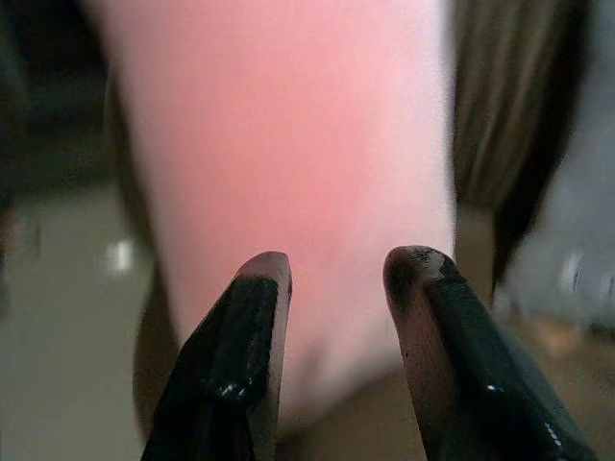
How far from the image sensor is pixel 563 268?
41.3 cm

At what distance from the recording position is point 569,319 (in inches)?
16.79

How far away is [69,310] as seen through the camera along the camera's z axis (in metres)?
0.835

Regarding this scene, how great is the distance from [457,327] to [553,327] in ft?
1.529

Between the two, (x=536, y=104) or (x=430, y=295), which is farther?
(x=536, y=104)

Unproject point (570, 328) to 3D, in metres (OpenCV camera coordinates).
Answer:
(0.291, 0.112, 0.439)

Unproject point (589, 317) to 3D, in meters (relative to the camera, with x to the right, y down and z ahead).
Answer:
(0.298, 0.094, 0.418)

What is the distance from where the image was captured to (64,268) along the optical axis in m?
0.847

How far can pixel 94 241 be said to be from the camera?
86.0cm

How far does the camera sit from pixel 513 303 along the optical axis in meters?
0.448

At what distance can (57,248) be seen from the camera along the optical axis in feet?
2.794

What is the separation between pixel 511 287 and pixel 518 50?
295 millimetres

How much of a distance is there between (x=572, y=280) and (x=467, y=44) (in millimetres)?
304

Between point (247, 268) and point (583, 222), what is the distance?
0.442m

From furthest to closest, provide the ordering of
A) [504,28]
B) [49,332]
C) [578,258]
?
1. [49,332]
2. [504,28]
3. [578,258]

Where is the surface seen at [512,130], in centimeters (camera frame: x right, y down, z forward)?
(27.0, -13.3, 52.4)

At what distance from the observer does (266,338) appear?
6.6 cm

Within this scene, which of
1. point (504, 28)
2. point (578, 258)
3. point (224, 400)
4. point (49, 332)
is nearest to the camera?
point (224, 400)

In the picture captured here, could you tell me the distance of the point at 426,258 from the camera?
0.293 ft

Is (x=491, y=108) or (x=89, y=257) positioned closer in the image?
(x=491, y=108)

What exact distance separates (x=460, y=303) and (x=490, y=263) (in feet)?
1.626

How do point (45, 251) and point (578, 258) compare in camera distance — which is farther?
point (45, 251)
